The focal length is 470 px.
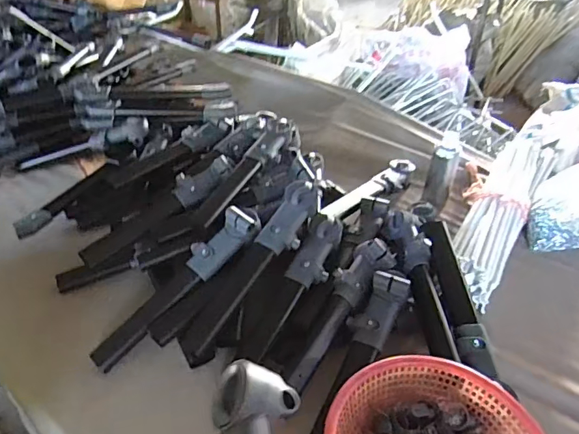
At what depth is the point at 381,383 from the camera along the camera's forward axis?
0.74 meters

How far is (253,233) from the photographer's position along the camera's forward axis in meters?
0.90

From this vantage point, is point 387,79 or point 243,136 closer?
point 243,136

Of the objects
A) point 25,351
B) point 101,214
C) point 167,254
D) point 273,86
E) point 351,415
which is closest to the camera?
point 351,415

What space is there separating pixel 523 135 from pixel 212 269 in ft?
3.49

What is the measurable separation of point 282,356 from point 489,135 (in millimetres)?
1599

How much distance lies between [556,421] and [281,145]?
2.530 feet

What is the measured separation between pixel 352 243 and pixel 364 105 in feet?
2.48

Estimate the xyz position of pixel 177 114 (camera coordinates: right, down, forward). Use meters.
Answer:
(-0.320, -0.293, 1.339)

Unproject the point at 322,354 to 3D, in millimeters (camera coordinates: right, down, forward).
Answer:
(55, 234, 794)

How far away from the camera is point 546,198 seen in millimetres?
1146

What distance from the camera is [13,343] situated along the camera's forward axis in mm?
831

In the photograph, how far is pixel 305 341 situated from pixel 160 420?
0.27 meters

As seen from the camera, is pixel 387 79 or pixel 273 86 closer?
pixel 273 86

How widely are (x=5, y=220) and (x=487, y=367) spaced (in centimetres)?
107.9

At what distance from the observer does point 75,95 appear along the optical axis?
127.0cm

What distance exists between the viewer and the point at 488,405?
0.71 m

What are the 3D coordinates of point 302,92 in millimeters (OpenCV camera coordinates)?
(43, -417, 1577)

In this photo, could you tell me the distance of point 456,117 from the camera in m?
2.13

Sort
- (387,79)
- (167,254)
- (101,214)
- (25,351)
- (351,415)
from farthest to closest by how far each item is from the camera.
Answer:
(387,79) → (101,214) → (167,254) → (25,351) → (351,415)

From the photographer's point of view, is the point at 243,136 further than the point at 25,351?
Yes

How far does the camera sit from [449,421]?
0.74 meters

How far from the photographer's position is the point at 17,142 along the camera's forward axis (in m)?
1.27
